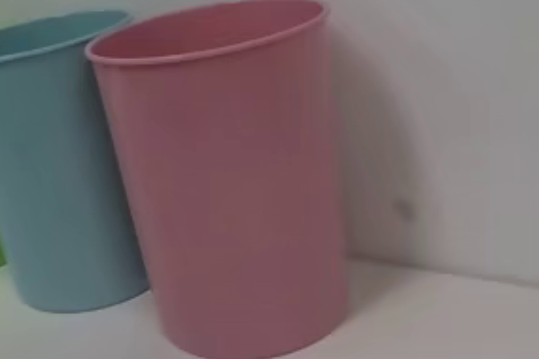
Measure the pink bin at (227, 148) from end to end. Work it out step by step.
Actual size ≈ 26.5 cm
Opposite edges: (203, 6), (249, 358)
Apparent size = √((249 − 203)² + (358 − 6)²) = 355 px
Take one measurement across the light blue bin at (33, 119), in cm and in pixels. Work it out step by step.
Actual size ≈ 26.7 cm
Opposite edges: (29, 21), (83, 309)
Apparent size = √((83 − 29)² + (309 − 21)²) = 293 px
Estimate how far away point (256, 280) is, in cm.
50.2
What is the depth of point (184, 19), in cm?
56.8
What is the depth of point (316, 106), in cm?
47.7
